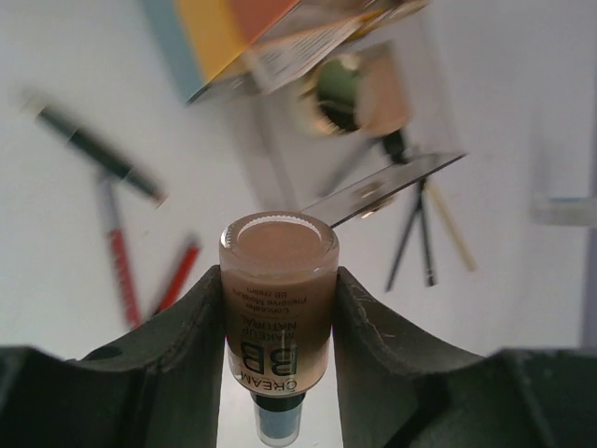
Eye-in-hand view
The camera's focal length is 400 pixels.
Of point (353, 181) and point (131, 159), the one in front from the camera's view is point (131, 159).
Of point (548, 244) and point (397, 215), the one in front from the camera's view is point (397, 215).
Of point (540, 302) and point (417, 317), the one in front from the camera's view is point (417, 317).
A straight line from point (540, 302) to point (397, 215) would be 32.2 cm long.
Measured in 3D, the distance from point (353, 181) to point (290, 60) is 21.1 cm.
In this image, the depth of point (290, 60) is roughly 25.0 cm.
